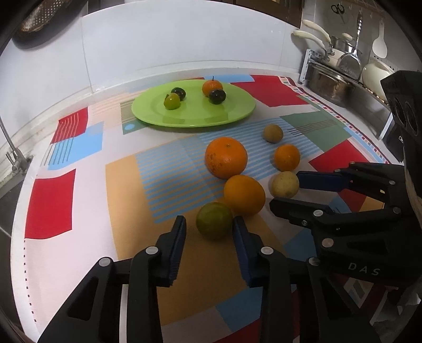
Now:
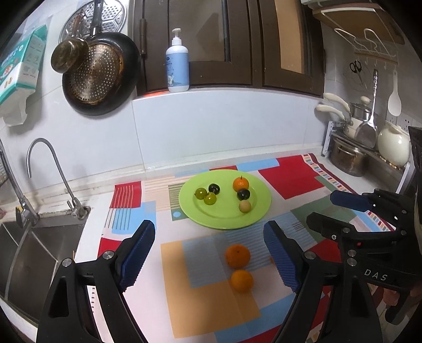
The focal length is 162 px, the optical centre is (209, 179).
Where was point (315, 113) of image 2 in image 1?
[292, 38]
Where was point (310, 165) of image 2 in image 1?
[289, 86]
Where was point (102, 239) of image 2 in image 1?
[36, 180]
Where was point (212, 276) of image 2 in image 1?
[188, 197]
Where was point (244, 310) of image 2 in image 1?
hidden
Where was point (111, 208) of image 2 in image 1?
[51, 143]
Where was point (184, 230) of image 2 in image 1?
[139, 142]
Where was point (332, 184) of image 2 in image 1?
[317, 104]
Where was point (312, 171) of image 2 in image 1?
[292, 91]
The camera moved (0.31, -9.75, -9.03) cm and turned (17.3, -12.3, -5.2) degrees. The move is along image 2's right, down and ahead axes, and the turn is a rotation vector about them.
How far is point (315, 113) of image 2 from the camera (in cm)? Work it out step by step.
Match in image 1: (292, 38)
Lens distortion: too large to triangulate
Estimated depth ≈ 50.1 cm
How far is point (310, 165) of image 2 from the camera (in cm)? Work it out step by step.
Match in image 1: (289, 86)
Lens distortion: too large to triangulate
Estimated depth ≈ 51.9 cm
